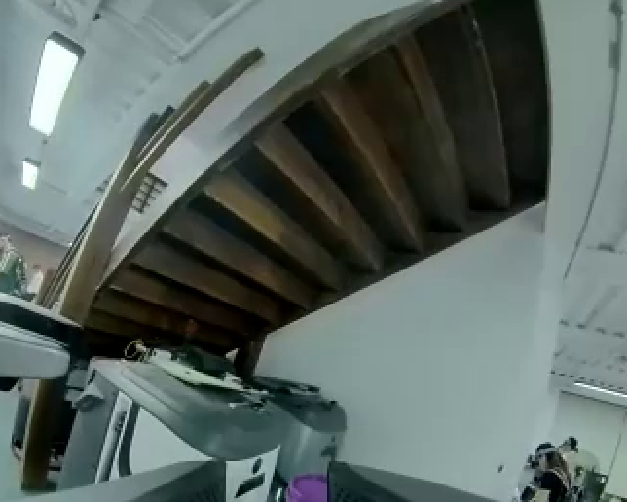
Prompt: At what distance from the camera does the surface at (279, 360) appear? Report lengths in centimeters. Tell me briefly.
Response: Looking through the camera, the surface at (279, 360) is about 199.5 centimeters away.

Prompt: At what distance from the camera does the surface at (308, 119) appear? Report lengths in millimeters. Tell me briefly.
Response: The surface at (308, 119) appears at a camera distance of 1085 millimeters.

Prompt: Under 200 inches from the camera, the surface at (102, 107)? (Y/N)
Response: Y

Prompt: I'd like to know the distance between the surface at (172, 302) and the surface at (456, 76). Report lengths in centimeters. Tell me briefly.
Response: The estimated distance from the surface at (456, 76) to the surface at (172, 302) is 180.1 centimeters.

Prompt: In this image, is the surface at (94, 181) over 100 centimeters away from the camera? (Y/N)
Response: Y

